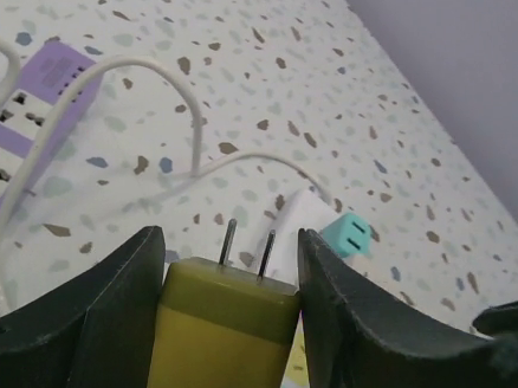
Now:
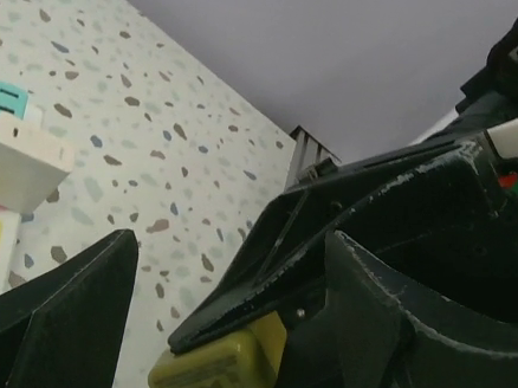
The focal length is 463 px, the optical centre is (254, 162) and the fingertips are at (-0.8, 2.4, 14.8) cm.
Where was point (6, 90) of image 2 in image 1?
[356, 224]
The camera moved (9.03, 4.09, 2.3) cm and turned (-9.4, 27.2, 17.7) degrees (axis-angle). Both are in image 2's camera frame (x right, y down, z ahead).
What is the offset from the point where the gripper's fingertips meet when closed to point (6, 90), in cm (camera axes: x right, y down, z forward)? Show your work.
In image 1: (356, 224)
Lens distortion: small
With the camera's turn undone = (356, 224) rotated by (9.4, -27.2, -17.7) degrees = (137, 148)
Parallax in x = 137 − 6 = 131 px
Pixels from centre = 137 − 254 = -117 px
Depth = (focal length × move right − pixels from centre × move ahead) / parallax = (463 × 9.03 − (-117) × 2.3) / 131 = (4180.89 − (-269.1)) / 131 = 4449.99 / 131 = 34.0 cm
Right of the camera ≈ -18.5 cm
Down from the camera ≈ -5.3 cm
Offset = (right, down, depth) − fingertips = (-18.5, -5.3, 34.0) − (-0.8, 2.4, 14.8) = (-17.7, -7.7, 19.2) cm
Between the fingers? no
